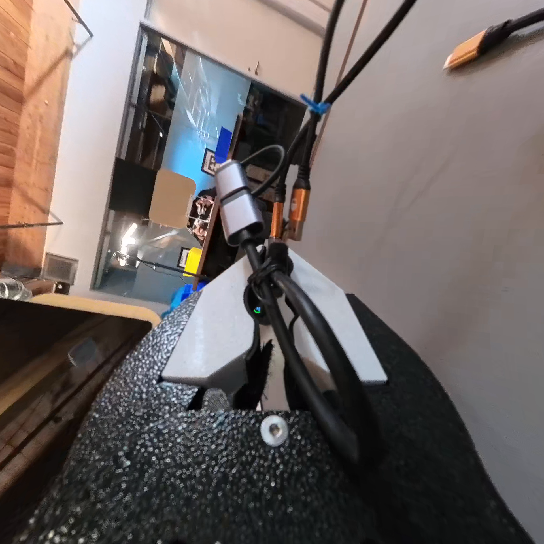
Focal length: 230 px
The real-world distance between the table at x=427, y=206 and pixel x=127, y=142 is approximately 418.3 cm.
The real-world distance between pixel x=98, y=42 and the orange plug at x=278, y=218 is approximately 450.7 cm.
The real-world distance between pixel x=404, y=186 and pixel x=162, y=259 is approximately 400.2 cm.
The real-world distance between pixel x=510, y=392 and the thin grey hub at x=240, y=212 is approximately 12.2 cm.
